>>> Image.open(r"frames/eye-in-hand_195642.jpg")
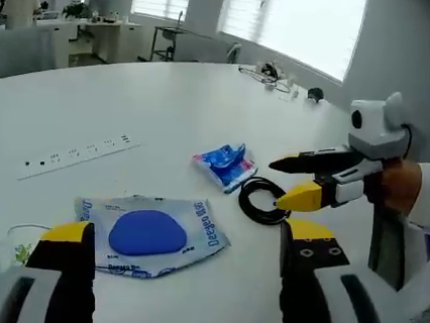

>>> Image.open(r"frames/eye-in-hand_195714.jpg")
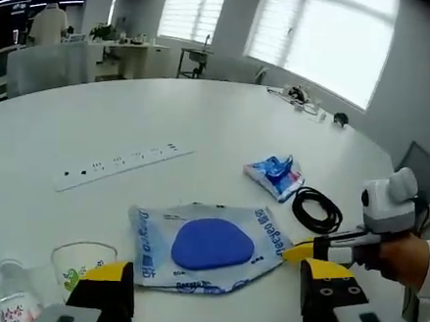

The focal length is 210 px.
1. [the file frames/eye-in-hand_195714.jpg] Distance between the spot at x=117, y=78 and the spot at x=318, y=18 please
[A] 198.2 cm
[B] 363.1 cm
[B] 363.1 cm
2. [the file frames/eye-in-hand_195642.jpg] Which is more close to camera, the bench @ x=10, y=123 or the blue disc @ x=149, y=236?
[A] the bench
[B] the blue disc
[B] the blue disc
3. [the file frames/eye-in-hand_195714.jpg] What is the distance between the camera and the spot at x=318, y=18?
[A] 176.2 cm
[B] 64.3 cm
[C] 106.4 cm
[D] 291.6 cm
[A] 176.2 cm
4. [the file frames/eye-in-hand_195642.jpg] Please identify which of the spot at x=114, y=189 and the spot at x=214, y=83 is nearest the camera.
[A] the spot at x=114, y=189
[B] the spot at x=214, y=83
[A] the spot at x=114, y=189
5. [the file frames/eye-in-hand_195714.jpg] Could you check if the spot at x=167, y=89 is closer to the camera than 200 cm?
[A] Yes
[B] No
[A] Yes
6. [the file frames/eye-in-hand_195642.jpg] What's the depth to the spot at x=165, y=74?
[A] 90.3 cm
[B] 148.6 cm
[A] 90.3 cm
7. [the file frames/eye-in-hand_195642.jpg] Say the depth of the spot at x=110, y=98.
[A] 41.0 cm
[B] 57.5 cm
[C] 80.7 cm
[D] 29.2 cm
[B] 57.5 cm
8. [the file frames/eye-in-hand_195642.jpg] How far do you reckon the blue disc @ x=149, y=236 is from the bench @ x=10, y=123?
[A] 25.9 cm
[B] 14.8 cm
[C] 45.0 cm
[C] 45.0 cm
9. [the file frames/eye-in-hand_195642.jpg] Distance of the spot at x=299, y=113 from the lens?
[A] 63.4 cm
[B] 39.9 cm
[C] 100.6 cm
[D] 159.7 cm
[C] 100.6 cm
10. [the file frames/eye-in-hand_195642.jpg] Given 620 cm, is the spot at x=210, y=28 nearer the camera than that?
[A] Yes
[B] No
[A] Yes
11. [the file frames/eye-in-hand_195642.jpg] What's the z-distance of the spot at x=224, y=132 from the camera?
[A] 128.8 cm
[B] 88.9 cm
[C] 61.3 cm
[C] 61.3 cm
